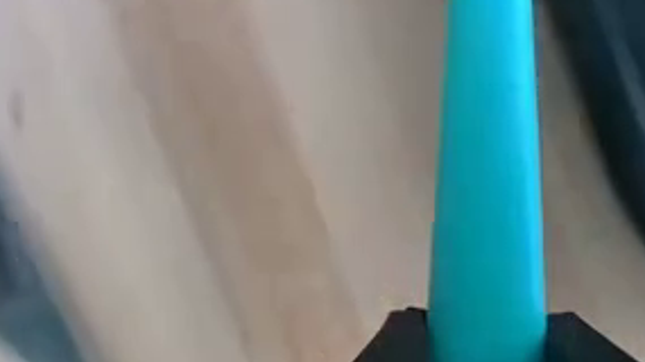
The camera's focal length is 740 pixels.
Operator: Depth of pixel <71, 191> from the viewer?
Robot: 17.3cm
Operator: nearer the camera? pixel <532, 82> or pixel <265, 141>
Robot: Pixel <532, 82>
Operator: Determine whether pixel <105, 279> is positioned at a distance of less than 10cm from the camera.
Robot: No
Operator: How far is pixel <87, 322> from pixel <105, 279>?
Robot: 1.1cm
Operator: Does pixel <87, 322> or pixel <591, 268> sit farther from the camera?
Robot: Pixel <87, 322>
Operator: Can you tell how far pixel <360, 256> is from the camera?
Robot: 15.7cm
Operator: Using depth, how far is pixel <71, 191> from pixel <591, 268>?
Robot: 11.4cm
